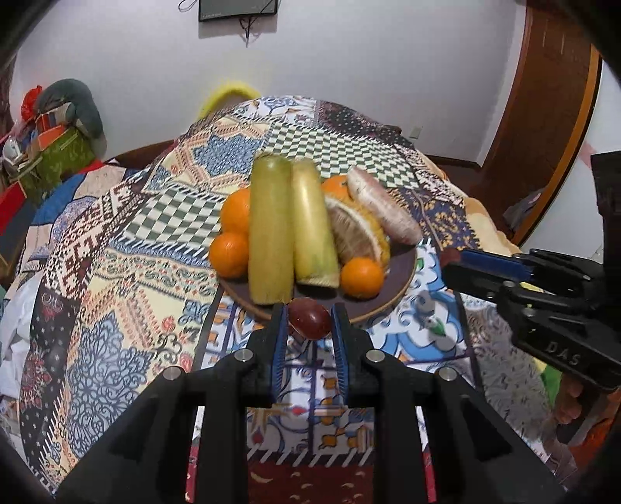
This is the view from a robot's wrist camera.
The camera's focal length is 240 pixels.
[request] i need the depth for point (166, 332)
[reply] 155 mm
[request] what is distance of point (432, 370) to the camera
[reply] 150 mm
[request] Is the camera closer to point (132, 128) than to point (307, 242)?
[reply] no
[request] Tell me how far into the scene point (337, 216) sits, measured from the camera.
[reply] 206 mm
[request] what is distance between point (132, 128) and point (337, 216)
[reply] 1534 mm
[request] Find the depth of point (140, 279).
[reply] 175 mm
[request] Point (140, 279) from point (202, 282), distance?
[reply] 61 mm
